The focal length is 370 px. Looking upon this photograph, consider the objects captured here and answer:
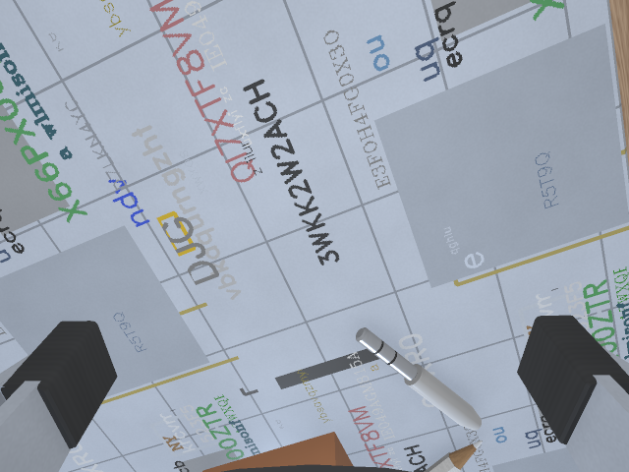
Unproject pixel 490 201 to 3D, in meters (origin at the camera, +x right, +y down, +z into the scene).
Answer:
(0.062, -0.012, 0.129)

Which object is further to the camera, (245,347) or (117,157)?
(245,347)

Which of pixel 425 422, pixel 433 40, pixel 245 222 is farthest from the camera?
pixel 425 422

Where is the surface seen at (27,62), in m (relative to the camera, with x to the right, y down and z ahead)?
(-0.092, -0.055, 0.117)

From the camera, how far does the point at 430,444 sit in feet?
0.559

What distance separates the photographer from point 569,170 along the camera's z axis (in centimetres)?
12.4

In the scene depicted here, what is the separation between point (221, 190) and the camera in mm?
130

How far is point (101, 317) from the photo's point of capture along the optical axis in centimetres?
15.0

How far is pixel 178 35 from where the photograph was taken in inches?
4.44

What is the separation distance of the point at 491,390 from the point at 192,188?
14.9cm

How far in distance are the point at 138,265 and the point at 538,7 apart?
159mm

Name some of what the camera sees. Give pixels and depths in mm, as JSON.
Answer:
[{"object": "plug", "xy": [422, 382], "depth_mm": 146}]

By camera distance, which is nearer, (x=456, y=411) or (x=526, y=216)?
(x=526, y=216)

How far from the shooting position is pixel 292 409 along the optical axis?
0.165 meters

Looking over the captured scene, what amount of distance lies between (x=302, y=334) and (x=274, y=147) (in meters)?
0.076

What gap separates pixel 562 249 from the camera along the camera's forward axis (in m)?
0.134

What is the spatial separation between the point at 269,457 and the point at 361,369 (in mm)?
63

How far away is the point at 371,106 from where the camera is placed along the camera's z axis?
11.9cm
